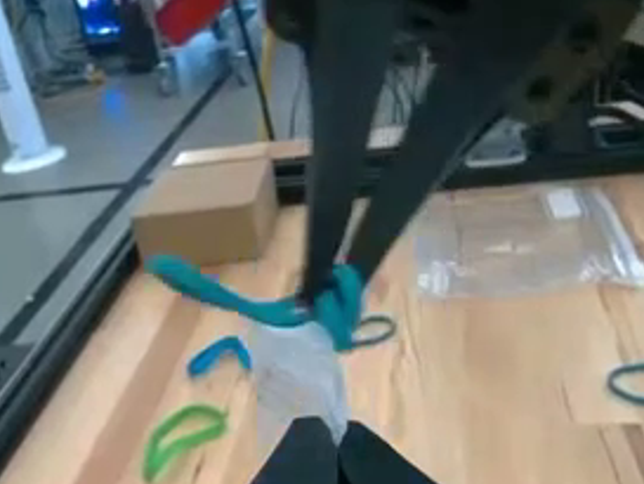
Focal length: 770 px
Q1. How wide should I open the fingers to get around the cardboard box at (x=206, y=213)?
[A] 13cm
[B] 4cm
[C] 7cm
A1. A

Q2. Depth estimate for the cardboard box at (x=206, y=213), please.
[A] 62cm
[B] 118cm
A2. A

